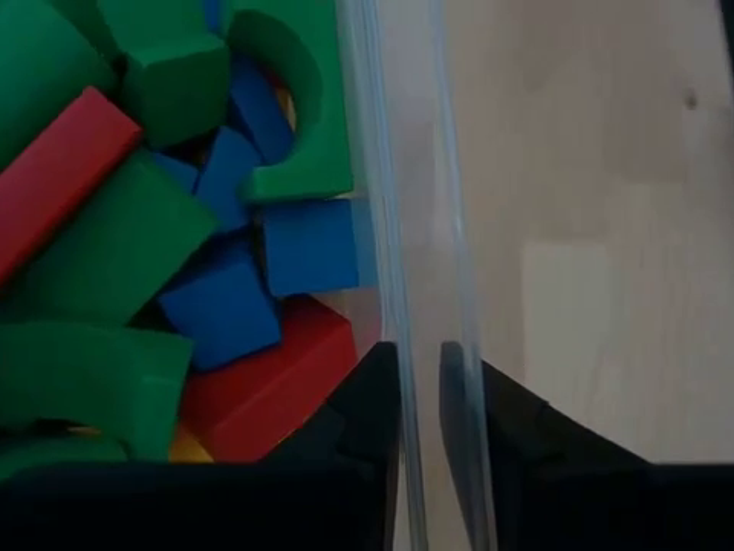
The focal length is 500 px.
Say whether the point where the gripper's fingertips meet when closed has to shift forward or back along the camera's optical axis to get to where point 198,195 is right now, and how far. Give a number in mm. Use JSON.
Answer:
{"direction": "forward", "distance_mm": 36}

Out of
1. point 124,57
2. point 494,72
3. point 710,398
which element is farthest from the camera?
point 494,72

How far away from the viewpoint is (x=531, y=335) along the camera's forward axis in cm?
23.0

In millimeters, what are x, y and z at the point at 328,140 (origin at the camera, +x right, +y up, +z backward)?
(-11, 39, -144)

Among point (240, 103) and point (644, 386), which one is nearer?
point (240, 103)

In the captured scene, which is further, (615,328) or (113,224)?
(615,328)

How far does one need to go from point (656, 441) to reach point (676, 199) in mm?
122

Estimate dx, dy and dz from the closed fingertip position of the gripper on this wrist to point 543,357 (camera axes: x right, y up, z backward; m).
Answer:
(0.069, -0.018, -0.118)

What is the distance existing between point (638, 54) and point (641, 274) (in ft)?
0.434

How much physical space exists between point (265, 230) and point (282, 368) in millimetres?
42

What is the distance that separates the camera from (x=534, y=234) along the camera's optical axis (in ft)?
0.803

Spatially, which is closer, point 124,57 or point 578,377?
point 124,57

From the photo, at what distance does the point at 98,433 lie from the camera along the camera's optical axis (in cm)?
12.5

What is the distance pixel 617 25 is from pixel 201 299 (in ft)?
0.919

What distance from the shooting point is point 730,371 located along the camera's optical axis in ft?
0.733

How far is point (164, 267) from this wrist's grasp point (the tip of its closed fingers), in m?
0.076

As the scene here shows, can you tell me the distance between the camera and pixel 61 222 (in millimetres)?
122

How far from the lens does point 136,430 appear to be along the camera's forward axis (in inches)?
4.89

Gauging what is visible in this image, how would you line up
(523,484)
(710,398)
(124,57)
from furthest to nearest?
(710,398) → (124,57) → (523,484)

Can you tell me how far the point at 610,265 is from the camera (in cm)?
24.0

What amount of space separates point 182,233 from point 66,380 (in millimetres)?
46

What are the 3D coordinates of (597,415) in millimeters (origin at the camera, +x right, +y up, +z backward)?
(104, -63, -219)

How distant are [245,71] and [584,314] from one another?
181 millimetres

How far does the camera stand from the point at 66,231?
0.410 ft

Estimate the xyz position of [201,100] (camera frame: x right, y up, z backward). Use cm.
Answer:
(-4.6, 4.9, -14.0)

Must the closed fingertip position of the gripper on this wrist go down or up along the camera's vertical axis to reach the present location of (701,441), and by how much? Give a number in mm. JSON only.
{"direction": "down", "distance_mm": 54}

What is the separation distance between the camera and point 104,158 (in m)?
0.117
